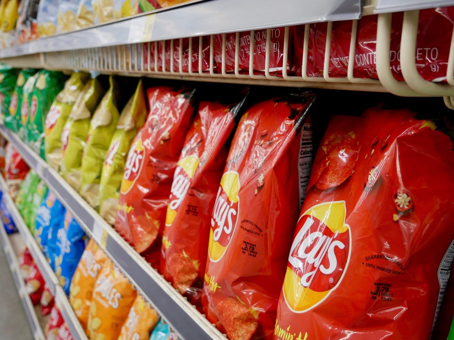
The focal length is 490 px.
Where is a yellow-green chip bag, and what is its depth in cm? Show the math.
Position in the image: (120, 154)
Edge pixels: (102, 216), (140, 81)
Span in pixels = √((140 − 102)² + (216 − 81)²) = 140 px
Actual span ≈ 27.4 cm
Depth = focal length × actual span ÷ span in pixels = 490 × 27.4 ÷ 140 = 95.9 cm
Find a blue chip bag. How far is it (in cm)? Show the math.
Position in the image: (68, 250)
Edge pixels: (65, 293), (71, 213)
Span in pixels = √((71 − 65)² + (293 − 213)²) = 80 px
Actual span ≈ 19.9 cm
Depth = focal length × actual span ÷ span in pixels = 490 × 19.9 ÷ 80 = 121.9 cm
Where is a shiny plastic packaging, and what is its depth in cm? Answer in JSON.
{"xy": [256, 220], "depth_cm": 58.7}
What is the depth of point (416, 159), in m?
0.478
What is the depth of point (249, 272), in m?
0.595
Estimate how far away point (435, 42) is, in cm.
39.8
